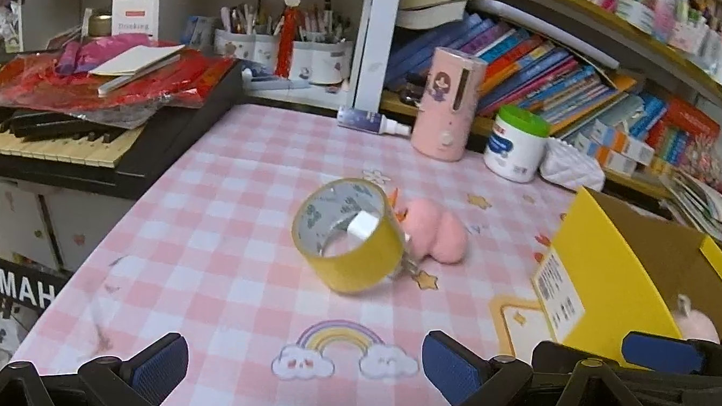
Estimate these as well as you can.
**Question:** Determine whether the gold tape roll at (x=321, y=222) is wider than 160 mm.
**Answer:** No

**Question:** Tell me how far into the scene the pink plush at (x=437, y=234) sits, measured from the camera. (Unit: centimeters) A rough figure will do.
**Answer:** About 36 cm

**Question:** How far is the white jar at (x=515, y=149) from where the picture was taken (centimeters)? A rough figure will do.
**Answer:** About 53 cm

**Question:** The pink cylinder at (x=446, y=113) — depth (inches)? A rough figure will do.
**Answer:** About 21 in

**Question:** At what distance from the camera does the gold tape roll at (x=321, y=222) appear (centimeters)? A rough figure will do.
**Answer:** About 34 cm

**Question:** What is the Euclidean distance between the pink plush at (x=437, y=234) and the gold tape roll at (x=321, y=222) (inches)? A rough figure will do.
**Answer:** About 4 in

